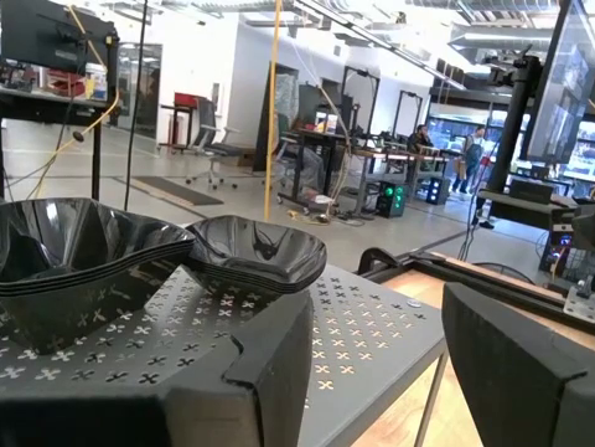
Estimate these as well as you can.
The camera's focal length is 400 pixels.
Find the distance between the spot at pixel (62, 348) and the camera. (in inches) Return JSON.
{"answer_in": 6.6}

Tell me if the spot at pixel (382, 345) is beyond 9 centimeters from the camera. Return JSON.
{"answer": true}

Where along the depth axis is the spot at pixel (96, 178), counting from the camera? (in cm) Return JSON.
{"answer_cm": 293.0}

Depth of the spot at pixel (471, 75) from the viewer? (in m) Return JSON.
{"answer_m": 4.996}

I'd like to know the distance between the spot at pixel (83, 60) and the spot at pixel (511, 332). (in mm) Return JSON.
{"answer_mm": 2788}

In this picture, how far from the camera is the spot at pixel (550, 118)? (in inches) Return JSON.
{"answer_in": 42.3}

